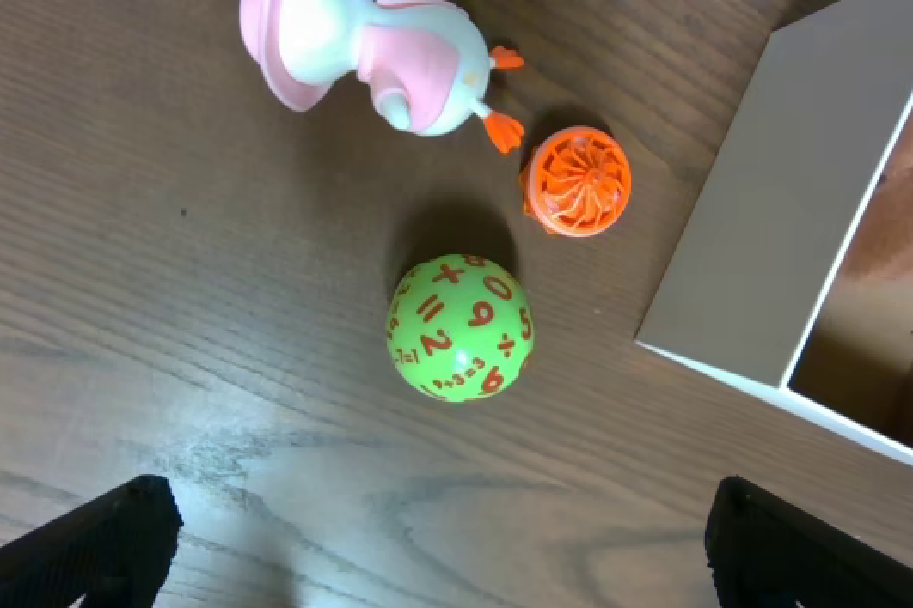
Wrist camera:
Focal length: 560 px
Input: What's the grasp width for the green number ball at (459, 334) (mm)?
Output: about 61 mm
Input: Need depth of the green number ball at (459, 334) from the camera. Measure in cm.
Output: about 22.1 cm
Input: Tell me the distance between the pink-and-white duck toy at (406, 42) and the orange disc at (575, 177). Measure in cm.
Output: about 9.8 cm
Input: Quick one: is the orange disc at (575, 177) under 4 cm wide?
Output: nope
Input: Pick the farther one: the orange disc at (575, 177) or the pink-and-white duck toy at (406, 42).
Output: the orange disc
